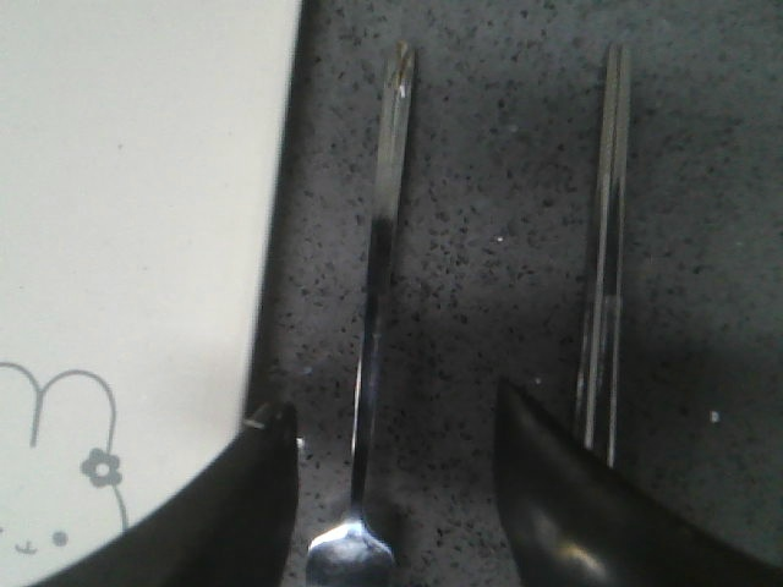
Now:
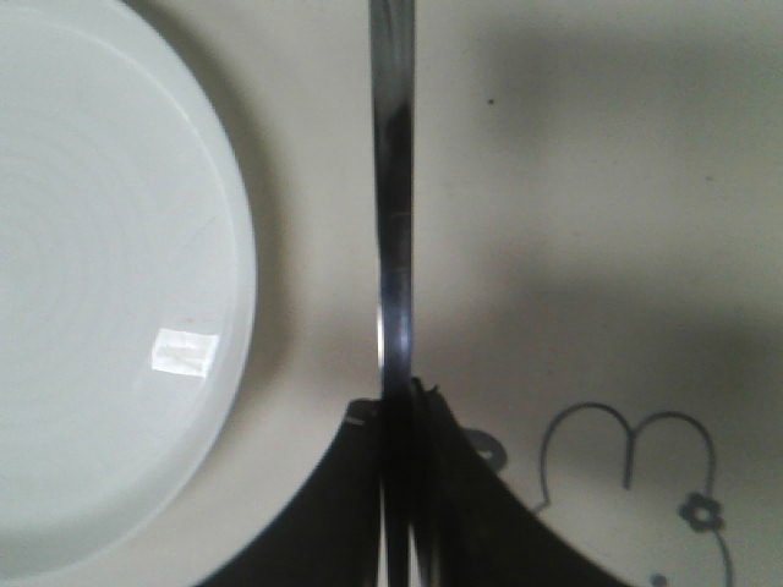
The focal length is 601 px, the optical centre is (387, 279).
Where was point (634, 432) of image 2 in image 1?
[42, 390]
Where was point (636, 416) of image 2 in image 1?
[46, 374]
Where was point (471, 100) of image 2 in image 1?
out of view
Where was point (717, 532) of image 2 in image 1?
[115, 486]
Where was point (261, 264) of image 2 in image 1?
out of view
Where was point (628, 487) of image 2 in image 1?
[34, 444]
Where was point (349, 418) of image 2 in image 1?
on the gripper
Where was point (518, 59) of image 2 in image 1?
out of view
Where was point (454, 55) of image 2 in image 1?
out of view
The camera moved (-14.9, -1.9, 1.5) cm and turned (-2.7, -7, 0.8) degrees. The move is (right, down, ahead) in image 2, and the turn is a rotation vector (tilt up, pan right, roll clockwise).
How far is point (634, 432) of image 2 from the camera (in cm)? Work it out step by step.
Same point in image 1: (42, 390)
Lens distortion: small
Corrected for the turn = (42, 390) rotated by (2.7, 7, -0.8) degrees = (137, 359)
Disparity in x = 137 - 634 = -497 px
Pixels from centre = 137 - 387 = -250 px
Depth = (focal length * move right - pixels from centre * move ahead) / disparity = (601 * (-14.9) - (-250) * 1.5) / (-497) = (-8954.9 - (-375)) / (-497) = -8579.9 / (-497) = 17.3 cm
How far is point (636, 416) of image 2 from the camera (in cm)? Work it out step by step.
Same point in image 1: (46, 374)
Lens distortion: small
Corrected for the turn = (46, 374) rotated by (2.7, 7, -0.8) degrees = (140, 344)
Disparity in x = 140 - 636 = -496 px
Pixels from centre = 140 - 387 = -247 px
Depth = (focal length * move right - pixels from centre * move ahead) / disparity = (601 * (-14.9) - (-247) * 1.5) / (-496) = (-8954.9 - (-370.5)) / (-496) = -8584.4 / (-496) = 17.3 cm
